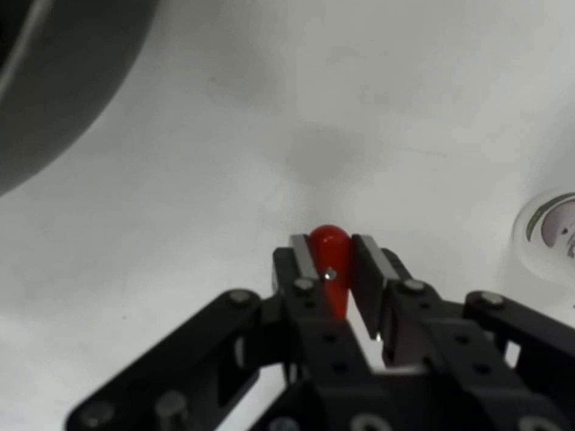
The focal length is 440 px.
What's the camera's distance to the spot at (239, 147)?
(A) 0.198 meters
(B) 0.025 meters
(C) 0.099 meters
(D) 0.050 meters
(A)
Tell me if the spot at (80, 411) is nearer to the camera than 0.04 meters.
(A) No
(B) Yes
(A)
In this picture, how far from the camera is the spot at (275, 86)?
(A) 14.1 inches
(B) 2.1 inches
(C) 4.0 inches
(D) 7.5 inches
(D)
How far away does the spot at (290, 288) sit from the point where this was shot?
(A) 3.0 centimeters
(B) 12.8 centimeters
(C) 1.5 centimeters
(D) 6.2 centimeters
(B)
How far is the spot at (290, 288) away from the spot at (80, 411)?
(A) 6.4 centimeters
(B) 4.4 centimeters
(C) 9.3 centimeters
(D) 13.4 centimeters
(A)
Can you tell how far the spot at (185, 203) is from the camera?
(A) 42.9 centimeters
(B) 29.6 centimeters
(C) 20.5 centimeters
(C)
